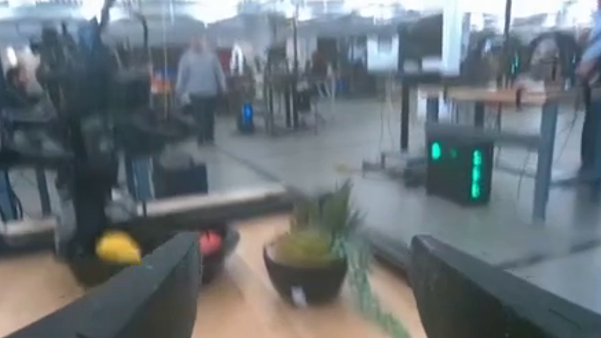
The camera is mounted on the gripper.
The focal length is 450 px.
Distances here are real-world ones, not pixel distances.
The estimated distance from pixel column 457, row 76 to pixel column 398, row 334 is 4.19 meters.
In this image, the depth of pixel column 344, row 11 is roughly 4.74 meters.
The Euclidean distance from pixel column 106, row 69 to pixel column 344, row 11 measures 4.45 meters.
Pixel column 328, row 135 is at a depth of 5.01 meters.
Pixel column 457, row 76 appears at a camera distance of 4.27 meters.
The estimated depth of pixel column 106, row 69 from the camera is 0.59 meters.
